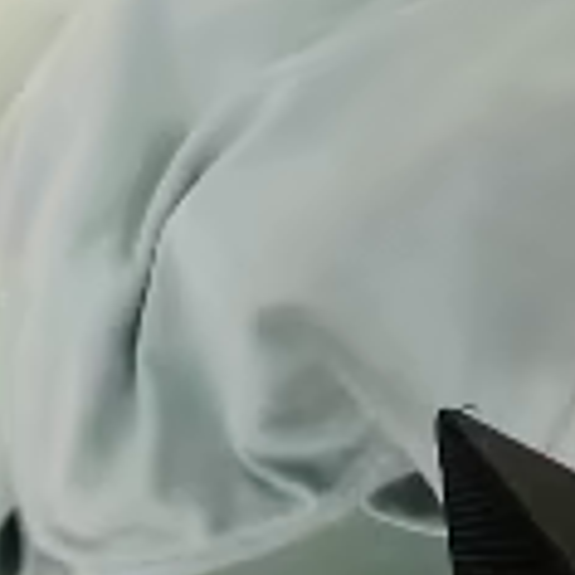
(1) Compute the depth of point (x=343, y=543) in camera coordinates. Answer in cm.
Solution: 30 cm
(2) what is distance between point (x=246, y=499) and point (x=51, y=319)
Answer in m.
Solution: 0.06 m
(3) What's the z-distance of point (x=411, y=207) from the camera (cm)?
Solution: 26 cm
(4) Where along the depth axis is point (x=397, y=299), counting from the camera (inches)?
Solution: 10 in
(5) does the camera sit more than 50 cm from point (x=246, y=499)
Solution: no
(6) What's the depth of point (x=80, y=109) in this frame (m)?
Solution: 0.28 m
